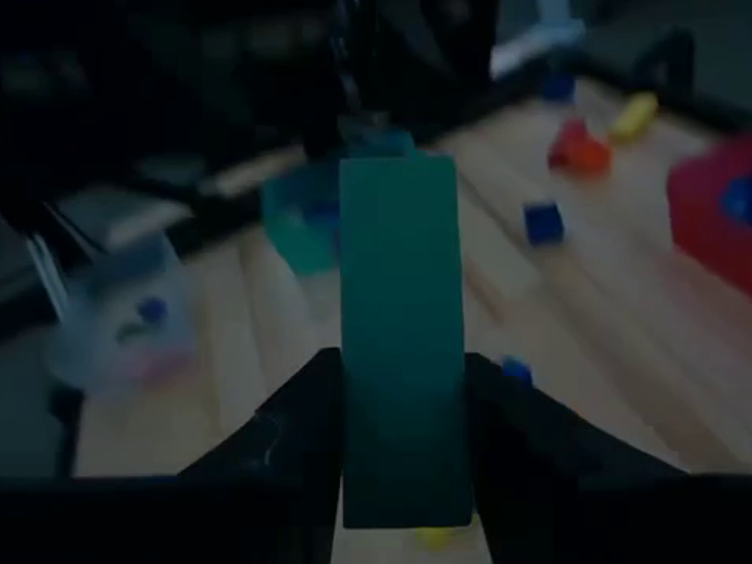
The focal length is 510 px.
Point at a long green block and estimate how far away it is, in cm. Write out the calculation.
Pixel: (398, 328)
Edges: (403, 155), (409, 527)
Size in the image = √((409 − 403)² + (527 − 155)²) = 372 px
True size ≈ 7.0 cm
Depth = focal length × true size / size in the image = 510 × 7.0 / 372 = 9.6 cm
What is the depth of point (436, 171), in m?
0.10
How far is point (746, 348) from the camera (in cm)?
35.1
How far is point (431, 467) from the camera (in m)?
0.09
